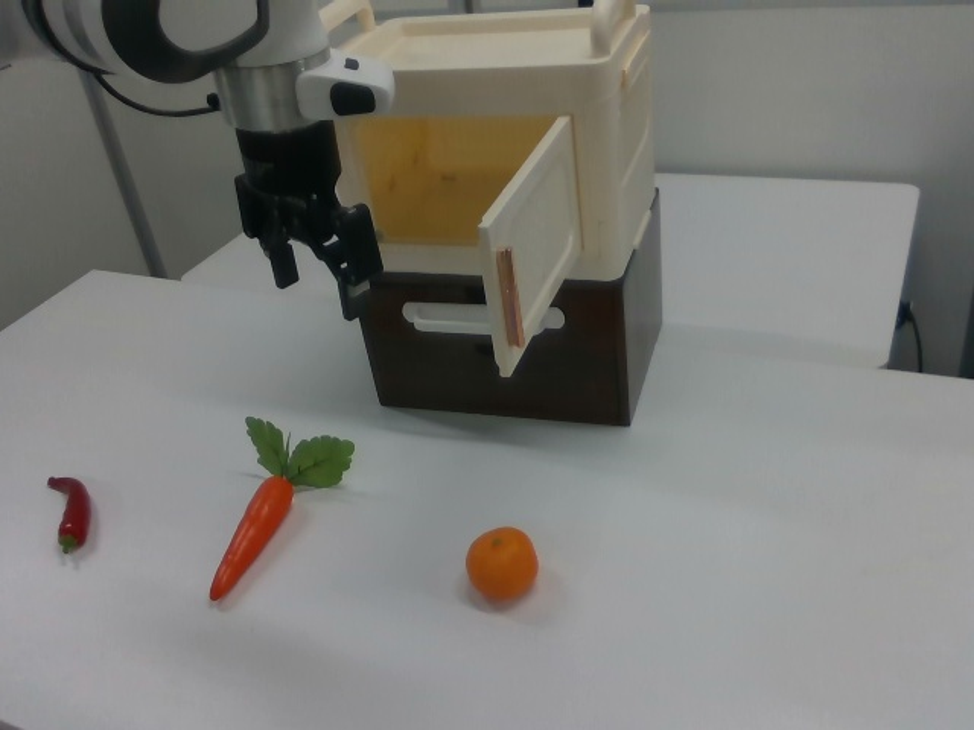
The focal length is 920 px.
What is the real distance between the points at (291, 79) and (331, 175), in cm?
8.6
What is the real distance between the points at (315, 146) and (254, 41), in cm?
9.8
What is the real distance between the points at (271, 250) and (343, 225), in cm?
12.6
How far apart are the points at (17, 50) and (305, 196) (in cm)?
21.8
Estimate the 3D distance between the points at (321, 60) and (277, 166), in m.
0.09
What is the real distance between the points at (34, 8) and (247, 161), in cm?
17.4
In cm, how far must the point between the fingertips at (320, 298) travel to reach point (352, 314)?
5.2
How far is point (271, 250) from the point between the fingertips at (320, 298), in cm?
6.0
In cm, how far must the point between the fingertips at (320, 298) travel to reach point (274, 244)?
6.1
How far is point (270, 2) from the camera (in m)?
0.63
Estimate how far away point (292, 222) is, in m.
0.74
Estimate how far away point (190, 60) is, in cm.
58.7
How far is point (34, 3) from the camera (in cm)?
60.3
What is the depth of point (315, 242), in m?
0.74
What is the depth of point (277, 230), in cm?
77.8
